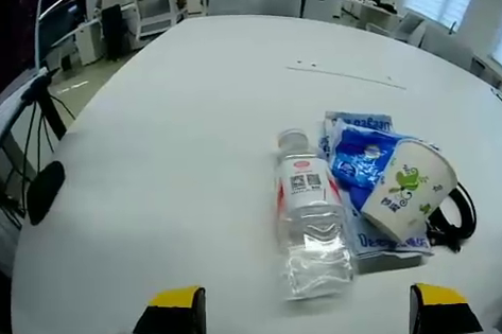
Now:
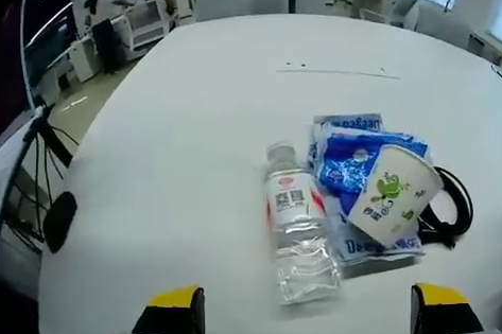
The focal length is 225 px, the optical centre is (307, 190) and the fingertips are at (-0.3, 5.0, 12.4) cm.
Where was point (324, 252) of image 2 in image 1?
[338, 242]
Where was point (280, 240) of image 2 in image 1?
[291, 228]
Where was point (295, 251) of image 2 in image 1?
[309, 239]
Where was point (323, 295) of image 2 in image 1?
[331, 290]
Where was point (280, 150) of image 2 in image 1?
[293, 137]
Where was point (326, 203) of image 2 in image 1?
[339, 193]
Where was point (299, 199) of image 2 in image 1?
[316, 183]
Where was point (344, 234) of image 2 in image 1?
[356, 228]
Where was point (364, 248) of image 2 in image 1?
[376, 243]
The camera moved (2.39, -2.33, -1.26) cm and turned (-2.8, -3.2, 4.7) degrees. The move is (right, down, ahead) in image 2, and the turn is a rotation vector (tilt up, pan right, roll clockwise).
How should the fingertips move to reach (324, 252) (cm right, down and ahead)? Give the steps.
Same point in image 1: (338, 242)
Lens distortion: small
Without the rotation = (338, 242) rotated by (2.8, 3.2, -4.7) degrees = (354, 228)
Shift in x = 354 - 324 = 30 px
Pixels from centre = 354 - 307 = 47 px
Depth = (focal length * move right - pixels from centre * move ahead) / shift = (225 * 2.39 - 47 * (-1.26)) / 30 = (537.75 - (-59.22)) / 30 = 596.97 / 30 = 19.9 cm
Right of the camera ~ 1.5 cm
Down from the camera ~ 5.7 cm
Offset = (right, down, depth) - fingertips = (1.5, 5.7, 19.9) - (-0.3, 5.0, 12.4) = (1.8, 0.7, 7.5) cm
Would the fingertips close on that exact spot? no
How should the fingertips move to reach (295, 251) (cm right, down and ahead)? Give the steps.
Same point in image 1: (309, 239)
Lens distortion: small
Without the rotation = (309, 239) rotated by (2.8, 3.2, -4.7) degrees = (325, 227)
Shift in x = 325 - 295 = 30 px
Pixels from centre = 325 - 307 = 18 px
Depth = (focal length * move right - pixels from centre * move ahead) / shift = (225 * 2.39 - 18 * (-1.26)) / 30 = (537.75 - (-22.68)) / 30 = 560.43 / 30 = 18.7 cm
Right of the camera ~ -1.1 cm
Down from the camera ~ 5.2 cm
Offset = (right, down, depth) - fingertips = (-1.1, 5.2, 18.7) - (-0.3, 5.0, 12.4) = (-0.8, 0.2, 6.3) cm
Would the fingertips close on that exact spot? no
